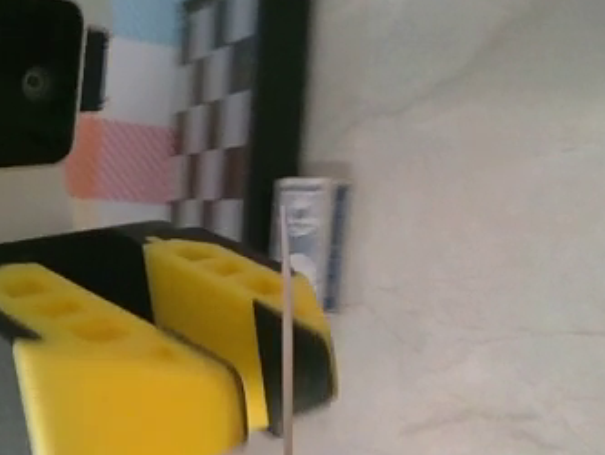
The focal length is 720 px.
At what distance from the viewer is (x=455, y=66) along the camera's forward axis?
0.395 meters

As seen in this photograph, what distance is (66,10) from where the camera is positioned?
0.177m

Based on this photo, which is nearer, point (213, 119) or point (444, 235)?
point (444, 235)

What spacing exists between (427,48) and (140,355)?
0.332 meters

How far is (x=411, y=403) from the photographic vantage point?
0.404 m

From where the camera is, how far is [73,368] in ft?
0.397

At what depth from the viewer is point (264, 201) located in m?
0.527

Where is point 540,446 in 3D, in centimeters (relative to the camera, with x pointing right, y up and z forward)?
(10.9, -10.0, 32.1)

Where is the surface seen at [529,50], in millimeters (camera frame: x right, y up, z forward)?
(107, 83, 350)

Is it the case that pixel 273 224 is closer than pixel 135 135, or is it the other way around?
pixel 273 224

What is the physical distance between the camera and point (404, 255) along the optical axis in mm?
420

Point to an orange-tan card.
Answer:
(287, 392)

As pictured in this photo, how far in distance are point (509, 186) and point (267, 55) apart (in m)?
0.235

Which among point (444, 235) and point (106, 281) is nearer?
point (106, 281)

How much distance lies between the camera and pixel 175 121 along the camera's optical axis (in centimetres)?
67.0

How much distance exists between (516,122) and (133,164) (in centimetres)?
53.9

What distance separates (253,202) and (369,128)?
0.108 meters

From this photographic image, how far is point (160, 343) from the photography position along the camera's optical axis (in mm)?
131
